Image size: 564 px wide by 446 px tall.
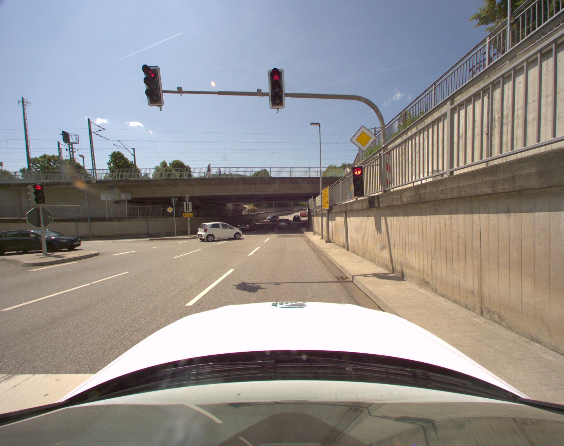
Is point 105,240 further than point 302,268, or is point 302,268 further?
point 105,240

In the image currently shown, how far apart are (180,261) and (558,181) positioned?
31.8 ft

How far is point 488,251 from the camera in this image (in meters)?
2.78

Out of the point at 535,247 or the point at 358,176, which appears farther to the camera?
the point at 358,176

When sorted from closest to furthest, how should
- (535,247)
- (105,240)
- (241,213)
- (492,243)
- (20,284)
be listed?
1. (535,247)
2. (492,243)
3. (20,284)
4. (105,240)
5. (241,213)

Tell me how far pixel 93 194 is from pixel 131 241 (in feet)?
36.8

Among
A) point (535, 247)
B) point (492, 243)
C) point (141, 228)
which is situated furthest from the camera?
point (141, 228)

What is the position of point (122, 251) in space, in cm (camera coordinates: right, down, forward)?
(-938, 167, 1212)

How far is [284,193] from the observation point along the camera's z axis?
28117mm

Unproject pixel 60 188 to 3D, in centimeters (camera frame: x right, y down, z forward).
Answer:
(-2492, -361, 2329)

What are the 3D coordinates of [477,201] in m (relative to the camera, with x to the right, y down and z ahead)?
(2.63, -0.27, 2.90)

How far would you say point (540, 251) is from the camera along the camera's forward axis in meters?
2.19

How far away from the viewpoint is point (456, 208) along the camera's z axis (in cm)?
328

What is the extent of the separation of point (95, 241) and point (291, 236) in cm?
1885

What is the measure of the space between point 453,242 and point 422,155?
1.83 metres

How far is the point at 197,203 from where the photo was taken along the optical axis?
36.0m

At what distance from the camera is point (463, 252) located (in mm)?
3188

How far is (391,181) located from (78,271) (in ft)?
34.2

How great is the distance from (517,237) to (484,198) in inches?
23.9

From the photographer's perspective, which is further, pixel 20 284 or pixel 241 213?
pixel 241 213

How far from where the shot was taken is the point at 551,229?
209 centimetres

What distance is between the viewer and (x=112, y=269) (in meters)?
7.20

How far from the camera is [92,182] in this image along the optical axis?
2226cm
